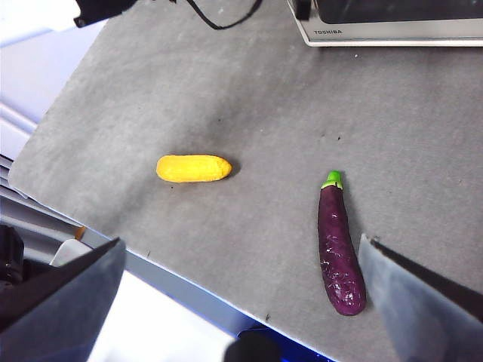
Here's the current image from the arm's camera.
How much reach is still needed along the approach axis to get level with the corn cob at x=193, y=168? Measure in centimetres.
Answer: 36.9 cm.
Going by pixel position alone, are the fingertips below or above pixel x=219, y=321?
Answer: Above.
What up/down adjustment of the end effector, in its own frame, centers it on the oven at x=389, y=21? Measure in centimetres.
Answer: 10.2 cm up.
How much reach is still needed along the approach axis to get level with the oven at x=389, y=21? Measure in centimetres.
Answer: 35.7 cm.
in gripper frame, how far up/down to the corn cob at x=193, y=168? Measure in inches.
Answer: 3.7 in down.
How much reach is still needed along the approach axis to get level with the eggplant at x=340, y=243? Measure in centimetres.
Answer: 20.7 cm.
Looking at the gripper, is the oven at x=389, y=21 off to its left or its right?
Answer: Right.
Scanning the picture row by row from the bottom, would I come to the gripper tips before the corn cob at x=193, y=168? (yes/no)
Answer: Yes.
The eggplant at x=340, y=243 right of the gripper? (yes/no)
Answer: Yes.
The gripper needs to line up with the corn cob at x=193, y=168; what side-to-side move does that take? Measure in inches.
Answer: 3.1 in to the left.
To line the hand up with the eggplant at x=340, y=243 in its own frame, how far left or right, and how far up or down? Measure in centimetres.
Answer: 9.8 cm to the right, then 12.1 cm down.
